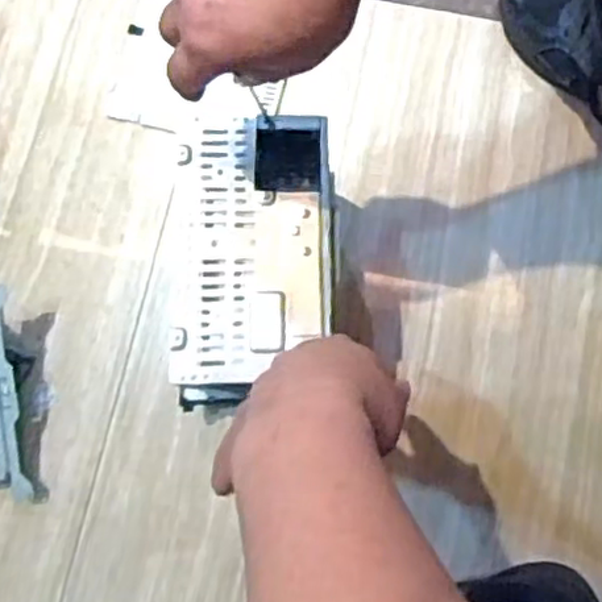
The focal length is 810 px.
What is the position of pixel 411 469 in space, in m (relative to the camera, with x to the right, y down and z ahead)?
(0.096, 0.137, 0.704)

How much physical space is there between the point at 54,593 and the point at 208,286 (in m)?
0.342

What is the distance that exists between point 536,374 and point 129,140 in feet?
1.404

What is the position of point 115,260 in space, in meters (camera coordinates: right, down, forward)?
(-0.164, -0.041, 0.754)

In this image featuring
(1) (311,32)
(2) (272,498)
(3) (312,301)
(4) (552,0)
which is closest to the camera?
(2) (272,498)

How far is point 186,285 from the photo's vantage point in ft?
1.767

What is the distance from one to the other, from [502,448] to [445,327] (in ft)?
0.364

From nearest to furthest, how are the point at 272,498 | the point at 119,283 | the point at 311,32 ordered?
the point at 272,498 → the point at 311,32 → the point at 119,283

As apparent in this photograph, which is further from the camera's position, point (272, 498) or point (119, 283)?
point (119, 283)

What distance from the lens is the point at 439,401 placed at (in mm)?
708

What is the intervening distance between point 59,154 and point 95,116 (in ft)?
0.156

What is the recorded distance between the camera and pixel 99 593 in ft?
2.389

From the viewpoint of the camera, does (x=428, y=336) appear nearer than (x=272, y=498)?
No

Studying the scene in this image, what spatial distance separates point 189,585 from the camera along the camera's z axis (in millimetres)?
718

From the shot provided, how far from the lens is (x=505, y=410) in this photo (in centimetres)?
70.0

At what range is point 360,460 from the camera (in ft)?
1.005

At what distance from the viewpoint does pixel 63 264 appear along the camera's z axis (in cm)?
75.8

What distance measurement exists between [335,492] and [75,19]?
0.636m

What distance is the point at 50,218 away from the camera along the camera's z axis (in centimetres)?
76.6

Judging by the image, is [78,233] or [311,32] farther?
[78,233]

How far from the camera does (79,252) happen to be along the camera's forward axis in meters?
0.758

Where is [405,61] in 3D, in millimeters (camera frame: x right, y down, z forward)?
(99, -228, 735)

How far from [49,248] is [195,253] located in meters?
0.271
